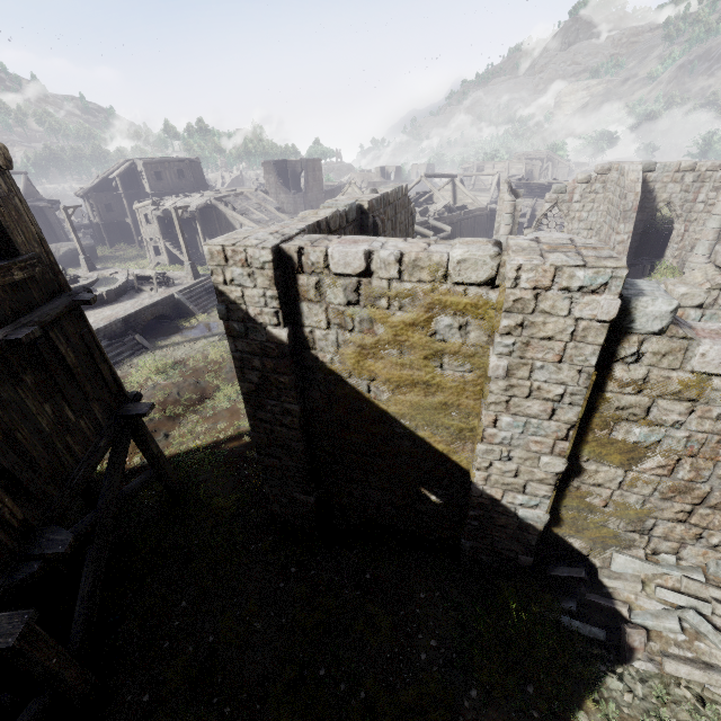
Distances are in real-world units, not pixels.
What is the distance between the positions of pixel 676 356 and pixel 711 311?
5883 millimetres

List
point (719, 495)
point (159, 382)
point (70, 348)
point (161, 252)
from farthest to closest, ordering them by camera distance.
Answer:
point (161, 252) > point (159, 382) > point (70, 348) > point (719, 495)

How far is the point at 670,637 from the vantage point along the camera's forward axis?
574 centimetres

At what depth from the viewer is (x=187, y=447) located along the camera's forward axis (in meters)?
13.5

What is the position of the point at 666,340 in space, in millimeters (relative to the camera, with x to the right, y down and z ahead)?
(3964, -255, 4672)

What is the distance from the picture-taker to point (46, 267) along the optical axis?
22.2 ft

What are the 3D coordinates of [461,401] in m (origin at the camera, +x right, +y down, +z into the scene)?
(1.69, 0.69, 6.05)

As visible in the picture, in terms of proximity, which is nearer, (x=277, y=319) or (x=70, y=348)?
(x=277, y=319)

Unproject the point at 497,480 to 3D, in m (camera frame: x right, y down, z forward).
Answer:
(2.39, 2.09, 6.29)

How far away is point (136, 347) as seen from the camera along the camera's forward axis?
1953cm

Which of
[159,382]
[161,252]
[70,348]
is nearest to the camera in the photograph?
[70,348]

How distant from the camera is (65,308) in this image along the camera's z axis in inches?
274

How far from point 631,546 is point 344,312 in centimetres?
669

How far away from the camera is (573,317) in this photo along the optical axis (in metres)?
4.55

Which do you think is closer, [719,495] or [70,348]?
[719,495]

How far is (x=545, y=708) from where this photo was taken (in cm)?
551

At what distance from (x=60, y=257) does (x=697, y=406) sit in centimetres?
4620

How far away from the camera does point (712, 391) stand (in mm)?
4812

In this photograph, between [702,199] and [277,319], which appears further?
[702,199]

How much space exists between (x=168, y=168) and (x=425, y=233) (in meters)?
29.7

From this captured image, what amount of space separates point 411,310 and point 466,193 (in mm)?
37550

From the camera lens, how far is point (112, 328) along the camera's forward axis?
63.4 feet

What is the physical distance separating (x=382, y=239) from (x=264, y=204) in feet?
112
